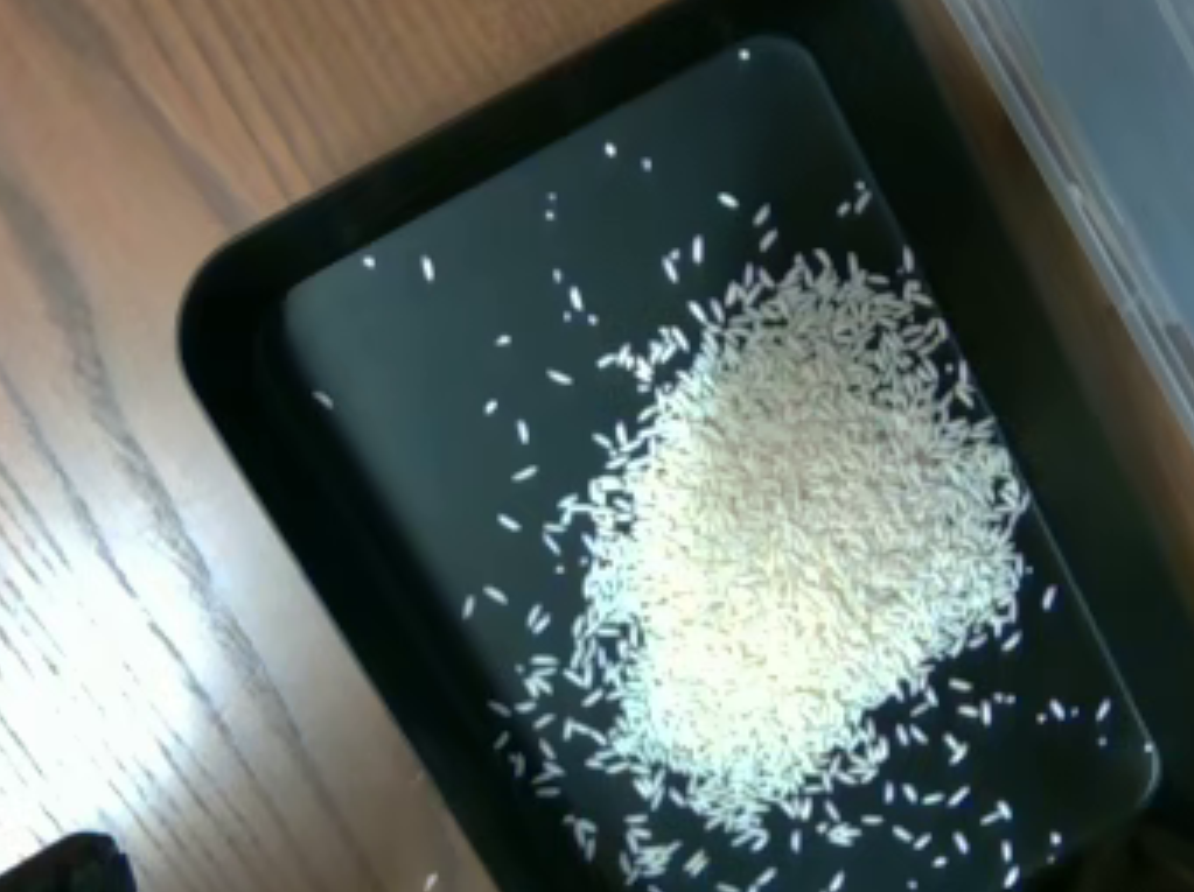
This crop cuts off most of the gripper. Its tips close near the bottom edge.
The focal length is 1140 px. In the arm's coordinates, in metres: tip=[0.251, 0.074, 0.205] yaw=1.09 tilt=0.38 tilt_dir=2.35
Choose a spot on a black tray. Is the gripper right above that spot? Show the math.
Black tray: at (761, 89)
Going straight down, the gripper lands at: (502, 533)
Error right in the picture ≈ 0.067 m
Error up in the picture ≈ 0.118 m
Picture right, in the arm's axes = (cos(yaw), sin(yaw)) = (cos(1.09), sin(1.09)) = (0.462, 0.887)
Picture up, in the arm's axes = (-sin(yaw), cos(yaw)) = (-0.887, 0.462)
Move = error right × picture right + error up × picture up = 0.067 × (0.462, 0.887) + 0.118 × (-0.887, 0.462) = (-0.074, 0.114) m
New position = tip + move = (0.251, 0.074) + (-0.074, 0.114) = (0.177, 0.188) m
Distance to move = √((-0.074)² + 0.114²) = 0.136 m
Lined up (within 0.02 m)? 0.136 ≥ 0.02, so no
